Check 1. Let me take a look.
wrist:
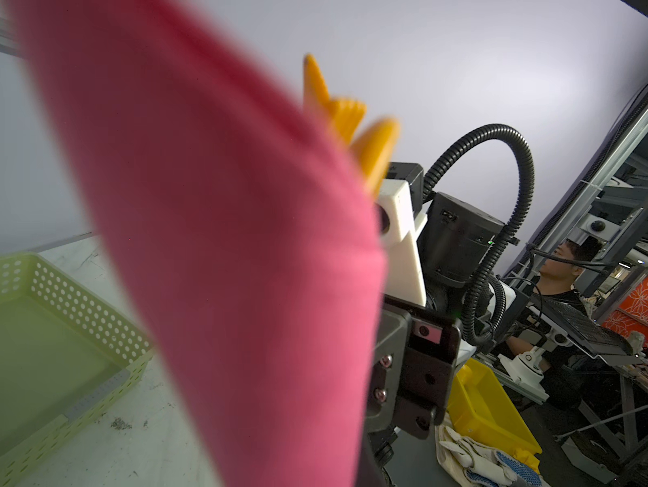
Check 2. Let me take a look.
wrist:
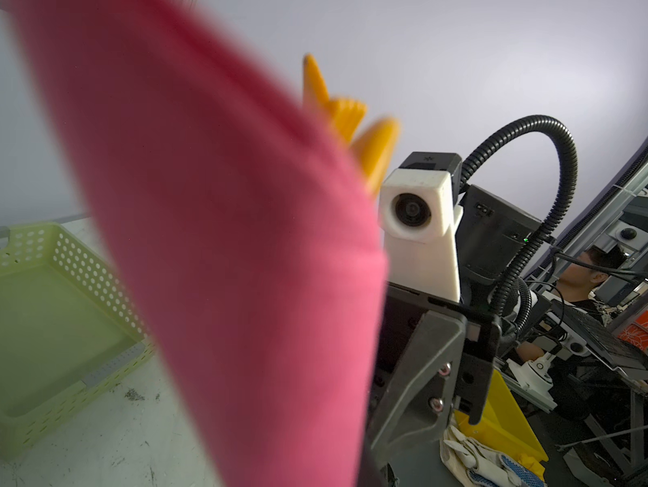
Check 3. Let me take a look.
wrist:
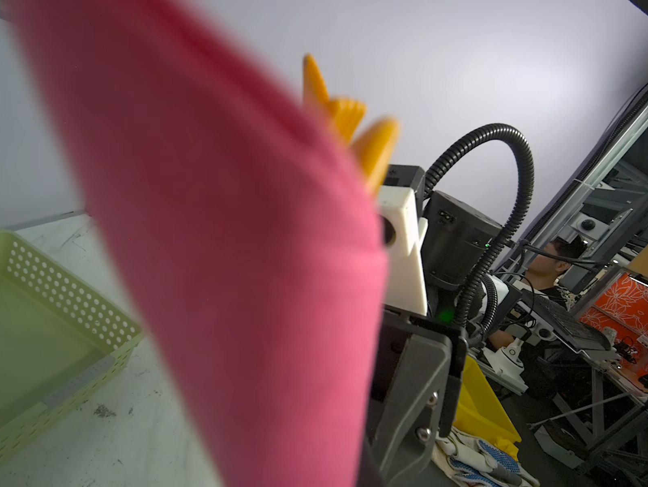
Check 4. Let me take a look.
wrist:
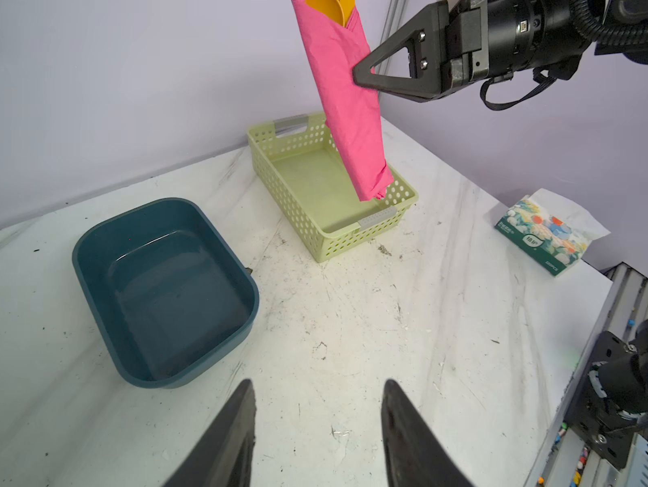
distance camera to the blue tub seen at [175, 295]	39.5 cm
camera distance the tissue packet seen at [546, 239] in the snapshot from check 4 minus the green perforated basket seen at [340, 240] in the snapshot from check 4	8.1 cm
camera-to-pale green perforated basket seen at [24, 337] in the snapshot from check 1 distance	43.1 cm
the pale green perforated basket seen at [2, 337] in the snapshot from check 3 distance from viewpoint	39.0 cm
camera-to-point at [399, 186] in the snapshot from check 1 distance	13.8 cm
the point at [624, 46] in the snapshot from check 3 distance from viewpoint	53.7 cm
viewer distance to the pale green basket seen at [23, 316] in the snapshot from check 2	41.3 cm
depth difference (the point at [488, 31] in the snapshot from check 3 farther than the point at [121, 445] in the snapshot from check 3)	17.3 cm
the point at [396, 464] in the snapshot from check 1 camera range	57.6 cm
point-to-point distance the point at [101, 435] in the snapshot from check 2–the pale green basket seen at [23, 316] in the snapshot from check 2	21.9 cm
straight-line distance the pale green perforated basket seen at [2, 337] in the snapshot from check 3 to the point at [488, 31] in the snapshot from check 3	96.3 cm
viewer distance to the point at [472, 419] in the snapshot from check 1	70.4 cm
